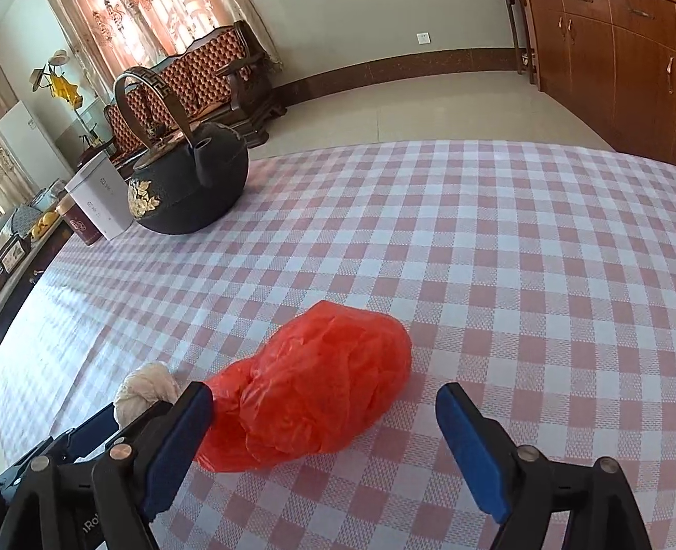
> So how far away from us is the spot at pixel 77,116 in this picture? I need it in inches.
85.2 in.
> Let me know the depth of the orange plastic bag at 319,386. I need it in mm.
103 mm.
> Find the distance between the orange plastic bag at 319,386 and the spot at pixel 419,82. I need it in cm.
234.9 cm.
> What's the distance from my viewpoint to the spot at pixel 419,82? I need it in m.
1.896 m.
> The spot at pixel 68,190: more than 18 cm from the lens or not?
Yep.
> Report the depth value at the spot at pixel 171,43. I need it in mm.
1795 mm.
